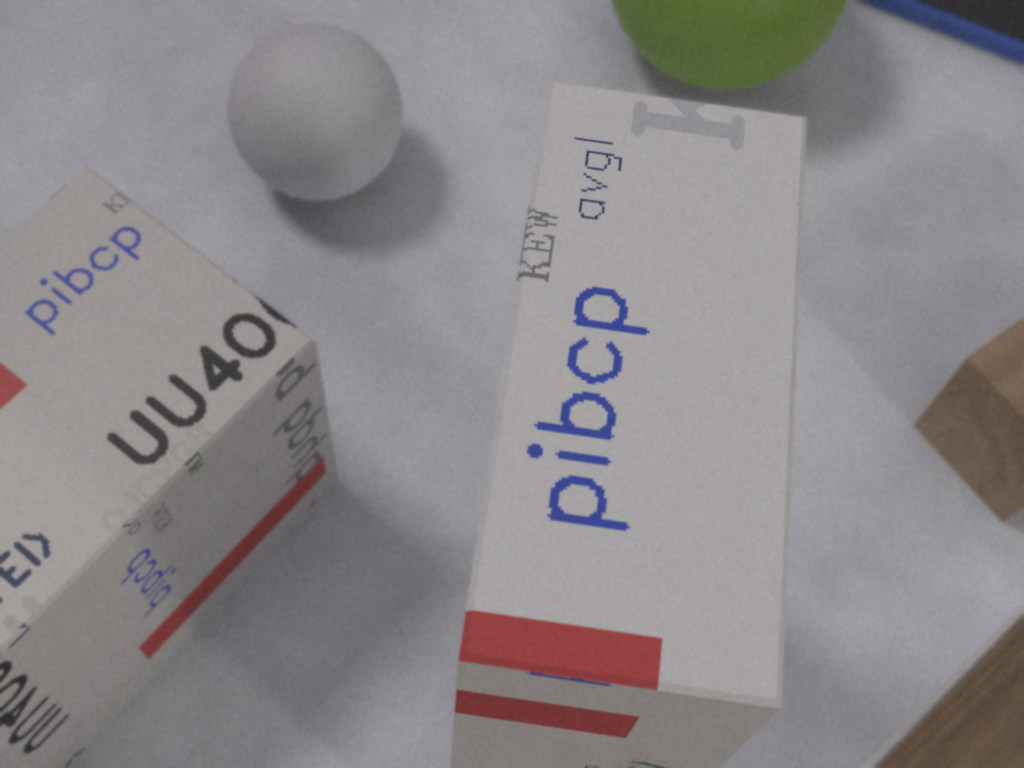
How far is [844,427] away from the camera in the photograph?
35.6cm

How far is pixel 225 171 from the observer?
0.382 meters

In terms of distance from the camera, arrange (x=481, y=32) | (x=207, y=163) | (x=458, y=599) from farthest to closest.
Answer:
1. (x=481, y=32)
2. (x=207, y=163)
3. (x=458, y=599)

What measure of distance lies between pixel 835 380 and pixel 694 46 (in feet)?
0.330

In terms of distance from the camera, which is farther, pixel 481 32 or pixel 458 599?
pixel 481 32

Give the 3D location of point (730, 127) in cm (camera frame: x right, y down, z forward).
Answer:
(3.0, -3.6, 18.3)

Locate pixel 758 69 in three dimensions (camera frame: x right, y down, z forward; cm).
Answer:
(7.0, -8.9, 37.2)

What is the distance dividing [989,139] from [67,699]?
0.304 m

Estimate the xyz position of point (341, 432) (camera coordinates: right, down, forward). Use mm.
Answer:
(-45, 13, 347)

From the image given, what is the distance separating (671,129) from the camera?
0.597ft

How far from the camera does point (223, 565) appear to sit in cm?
30.9

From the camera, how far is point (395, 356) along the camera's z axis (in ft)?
1.175

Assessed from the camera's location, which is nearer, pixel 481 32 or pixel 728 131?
pixel 728 131

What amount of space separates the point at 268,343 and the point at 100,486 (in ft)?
0.144

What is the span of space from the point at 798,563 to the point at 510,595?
202 millimetres

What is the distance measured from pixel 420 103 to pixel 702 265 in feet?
0.788

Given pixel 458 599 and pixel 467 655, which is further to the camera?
pixel 458 599

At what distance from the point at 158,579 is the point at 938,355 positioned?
0.218 m

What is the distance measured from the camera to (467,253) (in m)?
0.374

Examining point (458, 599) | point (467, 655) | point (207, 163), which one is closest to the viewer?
point (467, 655)

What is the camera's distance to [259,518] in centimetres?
31.0

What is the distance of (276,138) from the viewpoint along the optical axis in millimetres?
343

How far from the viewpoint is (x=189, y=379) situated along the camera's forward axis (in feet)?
0.874
